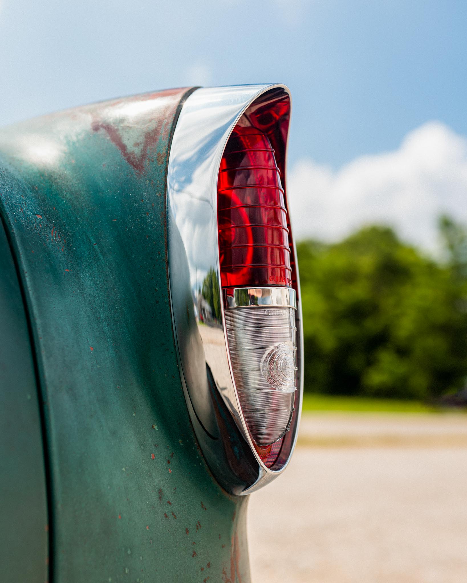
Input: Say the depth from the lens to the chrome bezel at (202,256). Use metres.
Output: 0.532 m.
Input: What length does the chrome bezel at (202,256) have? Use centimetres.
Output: 25.0 cm.
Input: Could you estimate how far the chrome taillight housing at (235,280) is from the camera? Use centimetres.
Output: 55.1 cm.
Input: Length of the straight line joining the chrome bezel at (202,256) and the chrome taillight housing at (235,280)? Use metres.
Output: 0.031 m.
